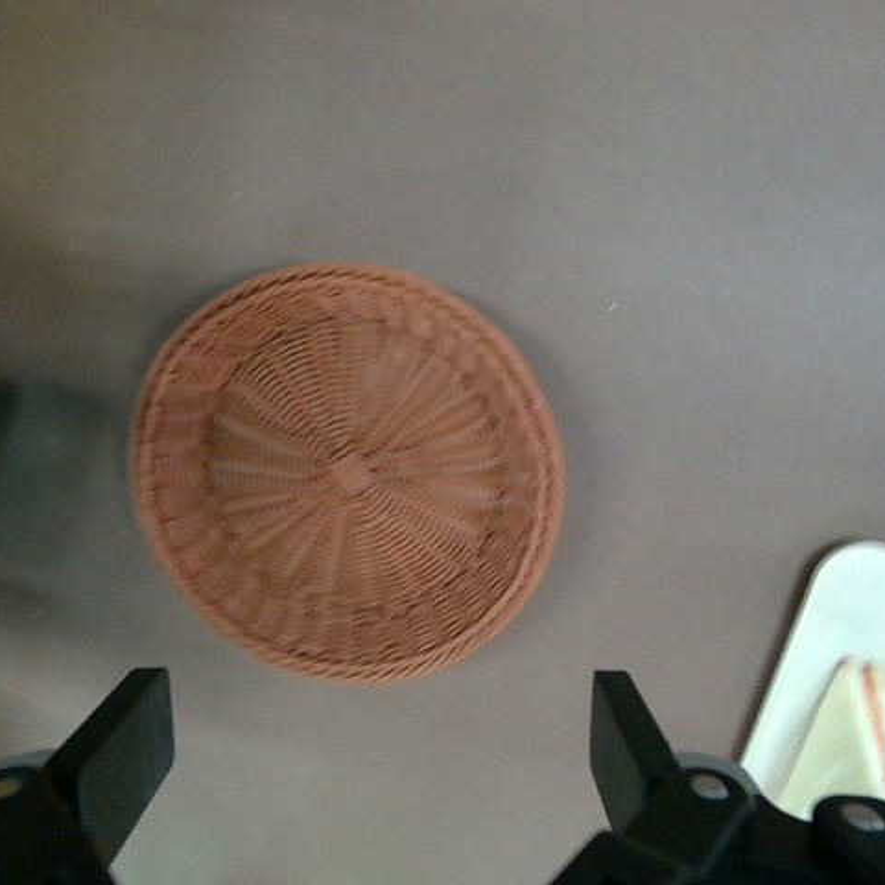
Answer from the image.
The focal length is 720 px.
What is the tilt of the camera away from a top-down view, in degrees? about 15 deg
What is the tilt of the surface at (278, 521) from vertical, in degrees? about 88 deg
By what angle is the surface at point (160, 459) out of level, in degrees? about 59 deg
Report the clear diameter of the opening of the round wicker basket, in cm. about 27.4cm
